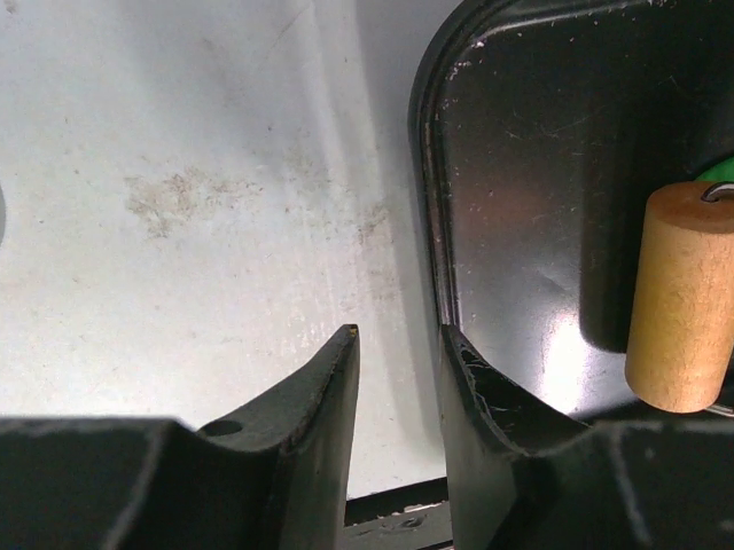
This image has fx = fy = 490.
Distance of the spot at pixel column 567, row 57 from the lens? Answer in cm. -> 15.7 cm
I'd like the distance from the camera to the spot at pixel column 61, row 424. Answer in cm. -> 3.6 cm
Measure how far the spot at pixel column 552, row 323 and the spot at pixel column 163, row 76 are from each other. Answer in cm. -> 17.6 cm
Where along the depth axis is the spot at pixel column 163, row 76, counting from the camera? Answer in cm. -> 13.9 cm
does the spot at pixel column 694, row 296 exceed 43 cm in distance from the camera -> no
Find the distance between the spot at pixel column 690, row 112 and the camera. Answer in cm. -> 17.6 cm
